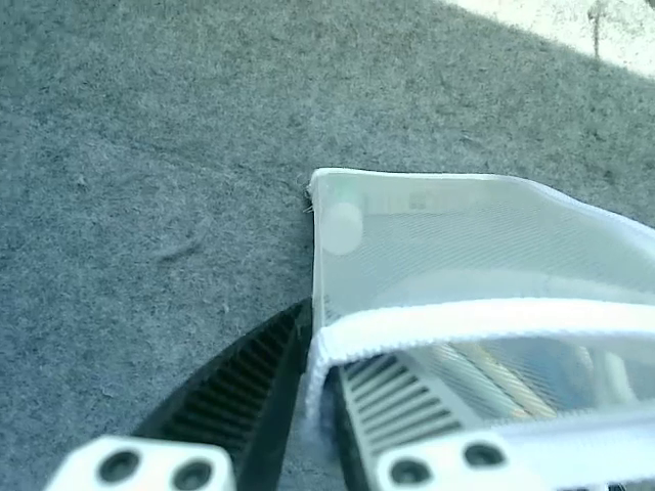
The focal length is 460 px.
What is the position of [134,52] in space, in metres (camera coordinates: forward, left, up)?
(0.295, 0.123, 0.123)

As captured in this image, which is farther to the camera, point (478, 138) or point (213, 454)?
point (478, 138)

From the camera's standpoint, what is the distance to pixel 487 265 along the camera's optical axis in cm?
26.3

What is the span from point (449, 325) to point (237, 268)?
20.3 centimetres

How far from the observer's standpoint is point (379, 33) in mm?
299

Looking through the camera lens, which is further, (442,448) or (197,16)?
(197,16)

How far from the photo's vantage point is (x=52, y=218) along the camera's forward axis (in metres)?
0.29

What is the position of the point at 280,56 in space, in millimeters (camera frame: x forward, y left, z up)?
(297, 30, 121)

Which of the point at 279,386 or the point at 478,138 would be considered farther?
the point at 478,138

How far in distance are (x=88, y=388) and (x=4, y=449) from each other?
64mm

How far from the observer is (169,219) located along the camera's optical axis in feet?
0.95

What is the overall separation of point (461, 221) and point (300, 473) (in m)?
0.18

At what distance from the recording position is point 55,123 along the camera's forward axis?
0.957 ft

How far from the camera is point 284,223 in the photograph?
0.961 ft

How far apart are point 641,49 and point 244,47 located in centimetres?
26.1

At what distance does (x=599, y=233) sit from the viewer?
28.5 cm

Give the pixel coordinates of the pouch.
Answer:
[461, 255]

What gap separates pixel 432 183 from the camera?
290 mm
